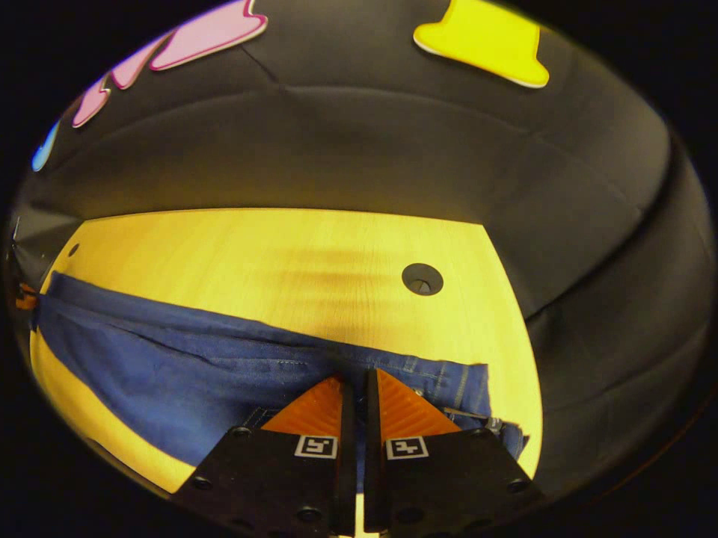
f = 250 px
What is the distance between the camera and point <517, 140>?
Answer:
183mm.
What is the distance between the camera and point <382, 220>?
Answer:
344mm.
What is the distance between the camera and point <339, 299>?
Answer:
258mm.
